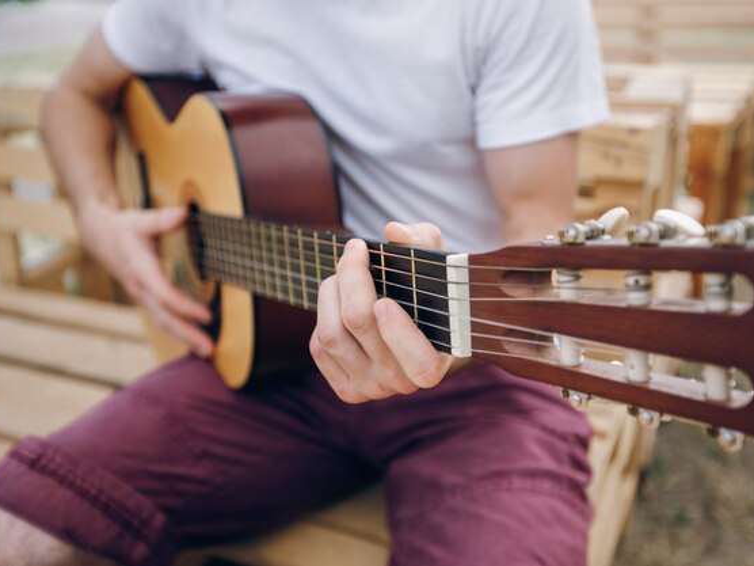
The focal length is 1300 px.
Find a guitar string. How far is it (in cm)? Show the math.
Position in the image: (503, 337)
Edge pixels: (246, 283), (620, 353)
Span in the image = sqrt((620 - 246)**2 + (353 - 283)**2) = 380 px
True span ~ 19.1 cm
Distance from the camera = focal length * true span / span in the image = 1300 * 19.1 / 380 = 65.3 cm
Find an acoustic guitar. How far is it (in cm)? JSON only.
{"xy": [492, 291], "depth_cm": 68.6}
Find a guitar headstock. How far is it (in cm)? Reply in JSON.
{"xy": [661, 333], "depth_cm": 61.3}
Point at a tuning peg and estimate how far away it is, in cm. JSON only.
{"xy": [747, 228], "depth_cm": 57.5}
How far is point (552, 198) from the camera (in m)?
0.921
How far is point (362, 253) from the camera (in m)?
0.738
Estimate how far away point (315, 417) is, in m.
0.980
